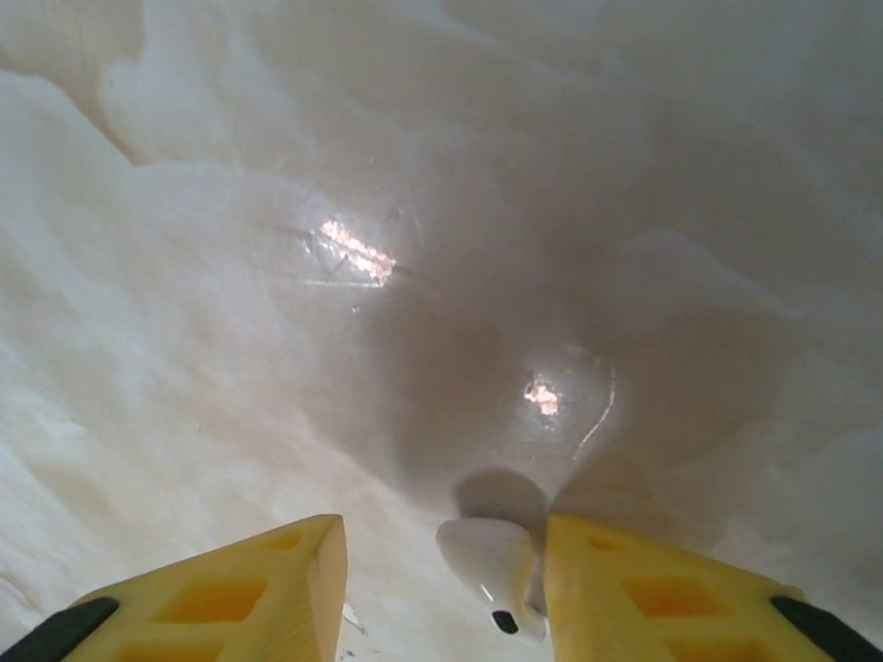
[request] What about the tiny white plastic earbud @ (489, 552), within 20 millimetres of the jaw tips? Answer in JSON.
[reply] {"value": true}
